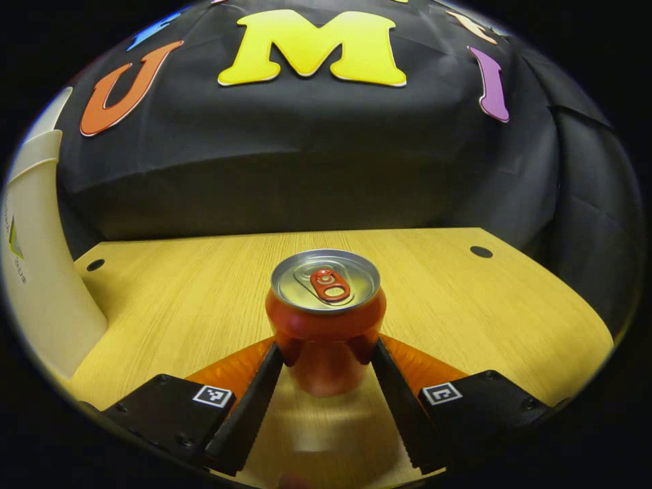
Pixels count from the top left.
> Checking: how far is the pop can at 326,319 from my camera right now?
9.0 cm
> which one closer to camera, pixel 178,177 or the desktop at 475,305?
the desktop at 475,305
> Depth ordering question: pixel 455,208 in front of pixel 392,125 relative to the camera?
nope
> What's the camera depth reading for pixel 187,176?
31.6 cm
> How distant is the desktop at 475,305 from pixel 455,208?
28.9 cm
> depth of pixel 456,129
33.1 cm
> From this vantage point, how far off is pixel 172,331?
17.9 cm
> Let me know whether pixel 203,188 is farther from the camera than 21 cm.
yep
